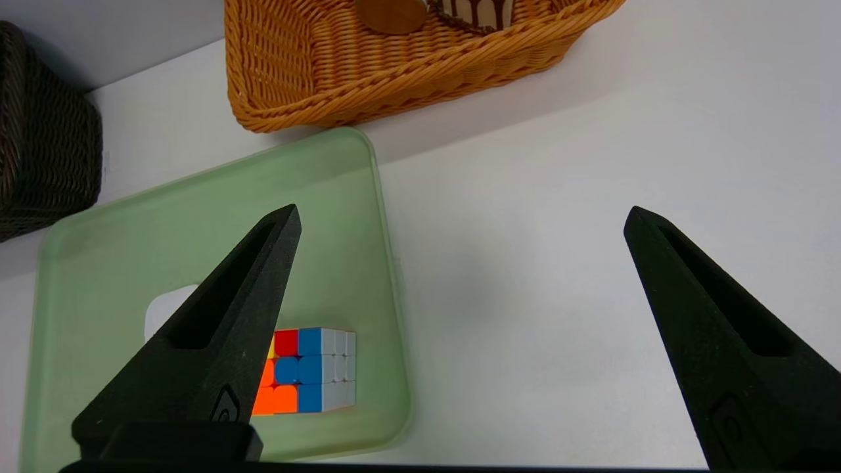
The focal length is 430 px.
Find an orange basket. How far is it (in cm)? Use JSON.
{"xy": [322, 73], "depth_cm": 40.4}
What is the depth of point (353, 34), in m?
0.405
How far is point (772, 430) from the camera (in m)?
0.064
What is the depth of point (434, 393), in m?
0.316
